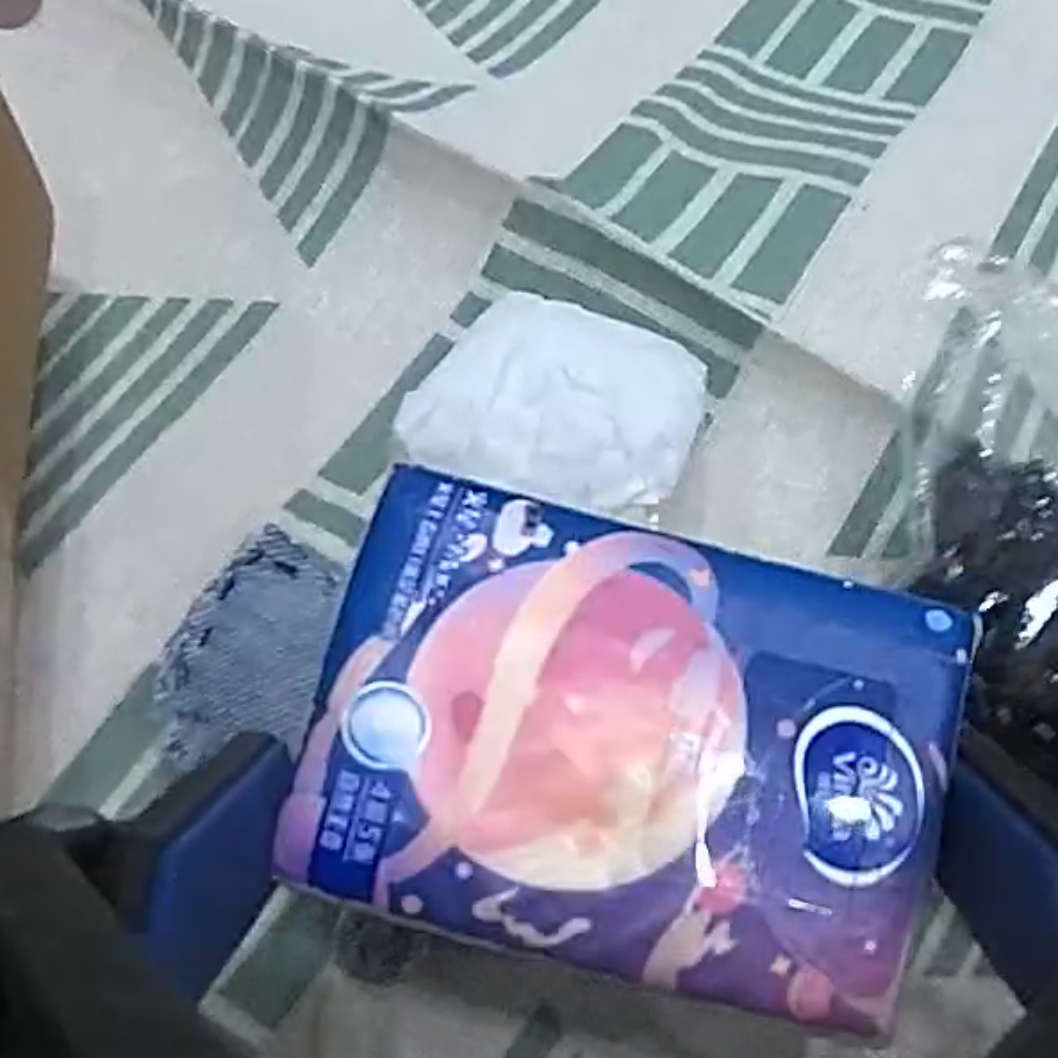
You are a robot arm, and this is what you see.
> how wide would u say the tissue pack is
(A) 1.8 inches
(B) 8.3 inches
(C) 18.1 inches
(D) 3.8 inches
A
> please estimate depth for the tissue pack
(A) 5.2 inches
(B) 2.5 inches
A
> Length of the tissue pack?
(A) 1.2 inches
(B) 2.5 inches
B
